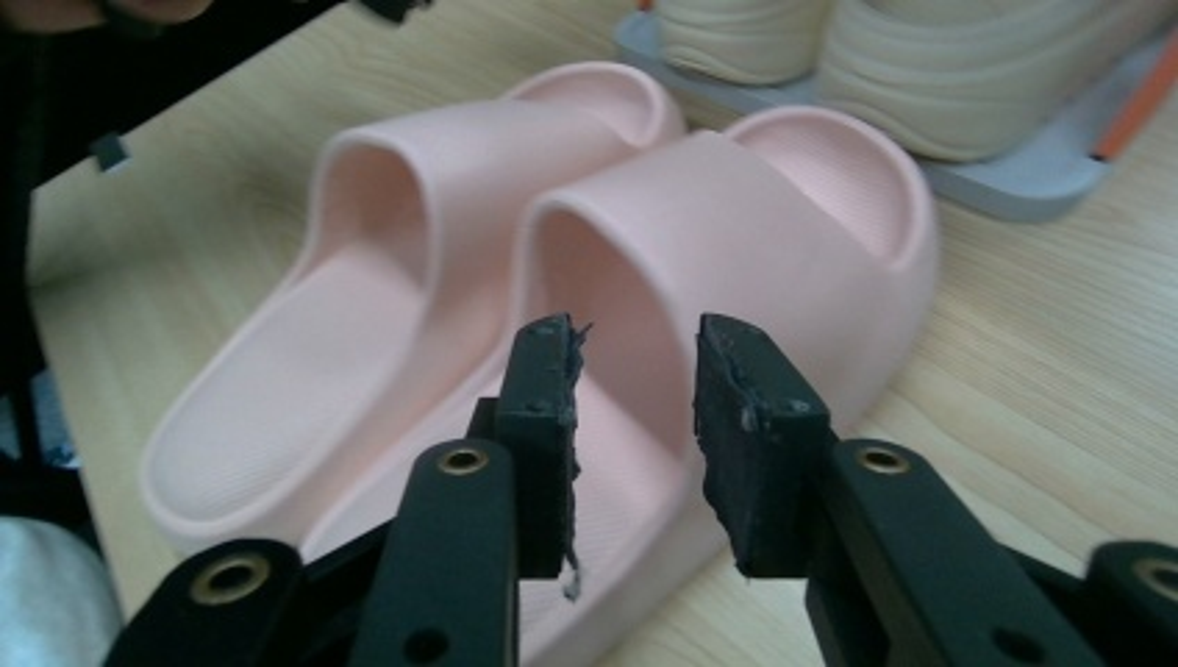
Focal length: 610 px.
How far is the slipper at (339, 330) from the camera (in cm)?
23.8
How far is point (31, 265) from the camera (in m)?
0.355
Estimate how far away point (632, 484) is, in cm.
19.9
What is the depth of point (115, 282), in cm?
32.7
